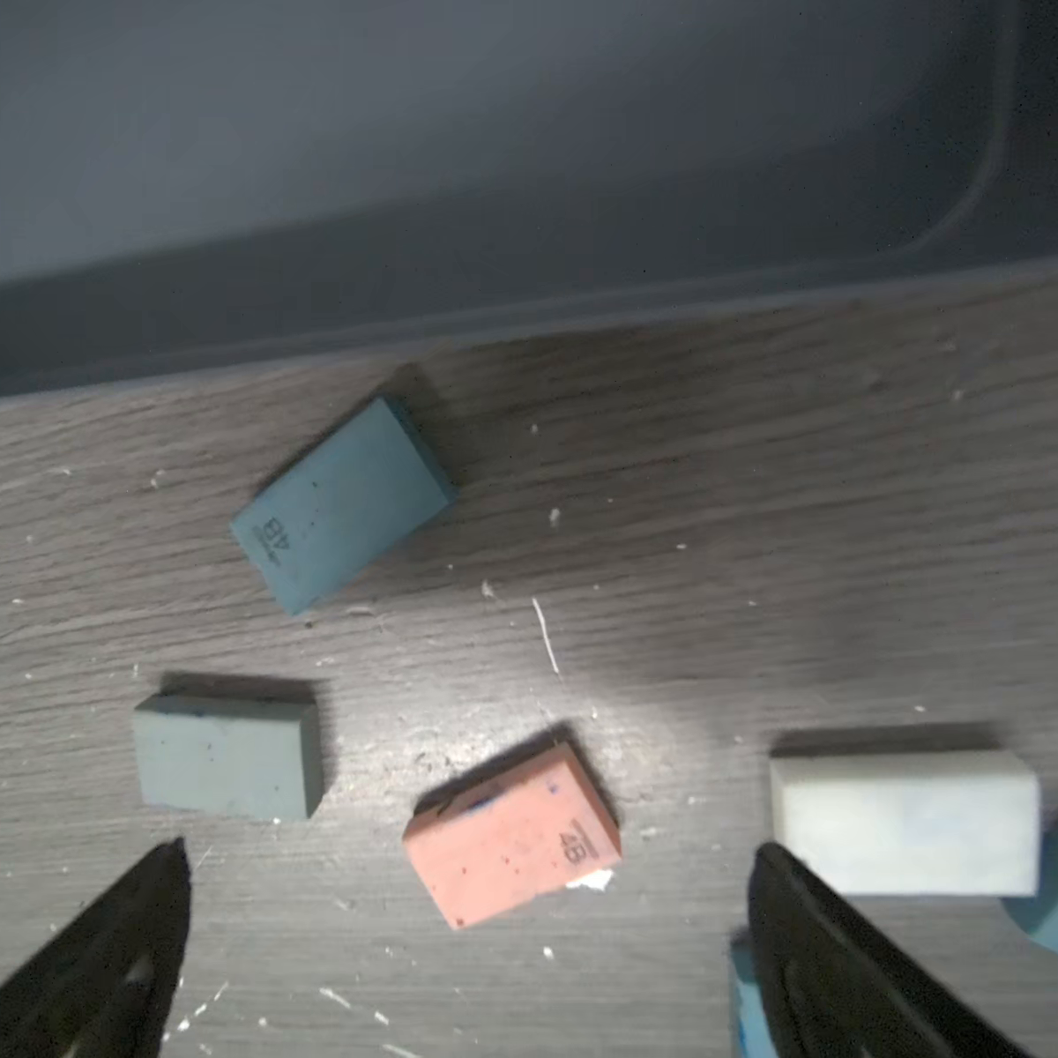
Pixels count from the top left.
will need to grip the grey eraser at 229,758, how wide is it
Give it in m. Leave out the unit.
0.027

